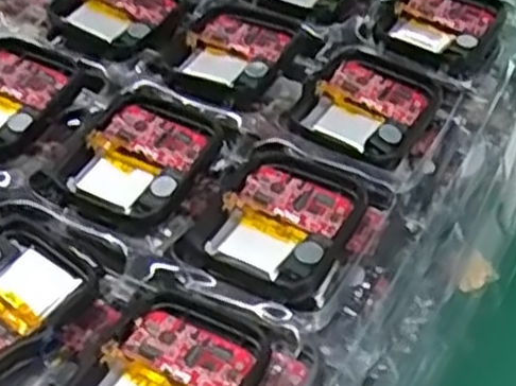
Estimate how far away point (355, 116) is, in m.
0.254
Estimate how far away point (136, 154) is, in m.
0.234
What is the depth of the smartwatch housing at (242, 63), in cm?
27.2
